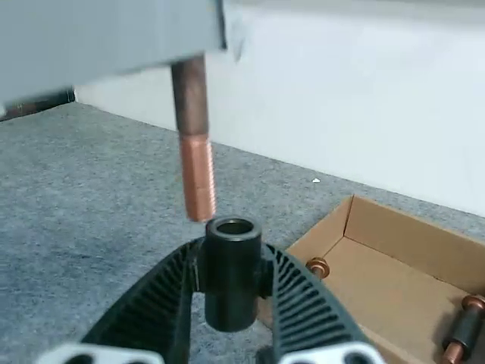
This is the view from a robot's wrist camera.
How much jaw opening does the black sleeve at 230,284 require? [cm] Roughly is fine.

2 cm.

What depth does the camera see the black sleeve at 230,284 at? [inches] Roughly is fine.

4 in.

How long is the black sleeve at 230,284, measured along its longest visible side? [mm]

39 mm.

